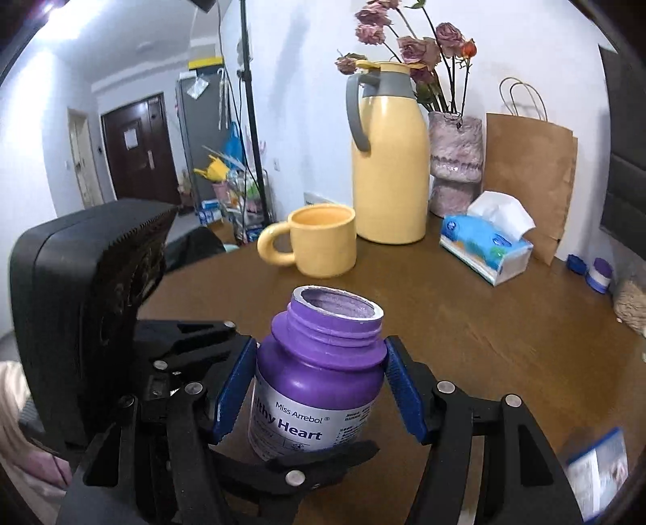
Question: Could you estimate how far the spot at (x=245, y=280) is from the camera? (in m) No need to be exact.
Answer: ~0.35 metres.

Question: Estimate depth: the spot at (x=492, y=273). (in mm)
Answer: ~288 millimetres.

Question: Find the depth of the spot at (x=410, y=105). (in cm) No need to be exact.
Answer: ~30 centimetres.

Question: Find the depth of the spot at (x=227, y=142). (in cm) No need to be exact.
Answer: ~213 centimetres.

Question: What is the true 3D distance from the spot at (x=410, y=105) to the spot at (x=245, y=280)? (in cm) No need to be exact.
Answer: ~37 centimetres.

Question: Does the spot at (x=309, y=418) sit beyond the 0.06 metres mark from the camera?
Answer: Yes.

